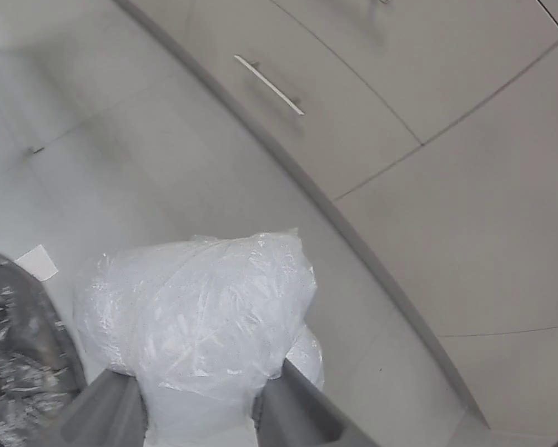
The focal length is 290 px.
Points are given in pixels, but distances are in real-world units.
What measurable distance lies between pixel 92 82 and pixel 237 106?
36.0cm

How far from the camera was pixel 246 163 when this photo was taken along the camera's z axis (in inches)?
25.33

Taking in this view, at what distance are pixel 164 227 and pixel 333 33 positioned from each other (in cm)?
43.7

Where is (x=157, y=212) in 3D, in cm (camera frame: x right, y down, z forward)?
(-23.4, -2.0, 52.6)

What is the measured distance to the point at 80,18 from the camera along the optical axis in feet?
1.82

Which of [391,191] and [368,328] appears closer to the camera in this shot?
[391,191]

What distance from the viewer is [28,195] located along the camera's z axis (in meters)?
0.41

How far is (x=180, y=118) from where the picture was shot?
602mm

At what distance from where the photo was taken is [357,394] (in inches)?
24.26

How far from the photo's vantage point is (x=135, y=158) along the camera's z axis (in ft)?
1.75

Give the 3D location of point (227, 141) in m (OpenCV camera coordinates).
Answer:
(-0.113, -0.187, 0.638)

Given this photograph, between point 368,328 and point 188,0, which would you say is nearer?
point 188,0

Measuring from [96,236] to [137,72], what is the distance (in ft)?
1.39

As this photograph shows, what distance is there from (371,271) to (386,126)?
0.41 metres

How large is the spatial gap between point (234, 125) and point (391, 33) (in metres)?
0.44

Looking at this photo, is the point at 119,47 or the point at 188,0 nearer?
the point at 188,0

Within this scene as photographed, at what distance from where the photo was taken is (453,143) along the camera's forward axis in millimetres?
346

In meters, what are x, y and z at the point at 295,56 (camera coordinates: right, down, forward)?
(0.036, -0.246, 0.399)

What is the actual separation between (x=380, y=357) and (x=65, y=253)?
2.351 feet

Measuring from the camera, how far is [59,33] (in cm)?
51.7

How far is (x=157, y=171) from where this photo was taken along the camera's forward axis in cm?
54.7
